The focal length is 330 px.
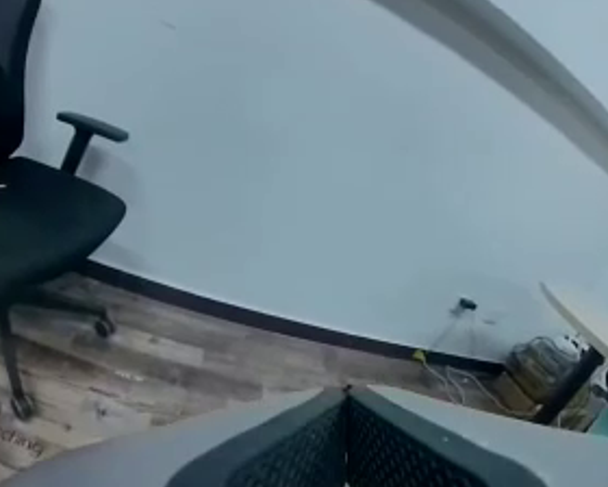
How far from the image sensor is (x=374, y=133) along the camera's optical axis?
1.109 meters

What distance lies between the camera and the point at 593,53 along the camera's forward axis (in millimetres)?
863

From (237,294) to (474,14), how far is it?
140.8 cm

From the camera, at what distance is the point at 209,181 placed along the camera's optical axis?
114.3 centimetres

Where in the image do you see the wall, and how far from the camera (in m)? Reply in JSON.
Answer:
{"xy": [305, 94], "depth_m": 1.034}

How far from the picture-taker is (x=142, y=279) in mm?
1280

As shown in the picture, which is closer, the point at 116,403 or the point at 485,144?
the point at 116,403

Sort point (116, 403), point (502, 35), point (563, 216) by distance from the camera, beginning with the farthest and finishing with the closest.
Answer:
point (563, 216) > point (502, 35) > point (116, 403)

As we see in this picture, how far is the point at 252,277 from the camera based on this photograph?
132.9 centimetres

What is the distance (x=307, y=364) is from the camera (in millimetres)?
1334

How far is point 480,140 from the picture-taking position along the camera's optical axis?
114.1cm

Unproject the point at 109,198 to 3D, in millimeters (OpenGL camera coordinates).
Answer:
(-595, 128, -944)

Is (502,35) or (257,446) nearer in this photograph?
(257,446)

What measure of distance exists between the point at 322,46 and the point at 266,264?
32.37 inches

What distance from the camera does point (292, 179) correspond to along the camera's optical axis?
3.811ft

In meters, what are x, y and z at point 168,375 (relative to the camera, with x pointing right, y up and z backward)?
(-0.449, -0.431, -1.032)

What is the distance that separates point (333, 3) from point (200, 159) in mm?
685

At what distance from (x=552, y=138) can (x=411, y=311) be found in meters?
1.028
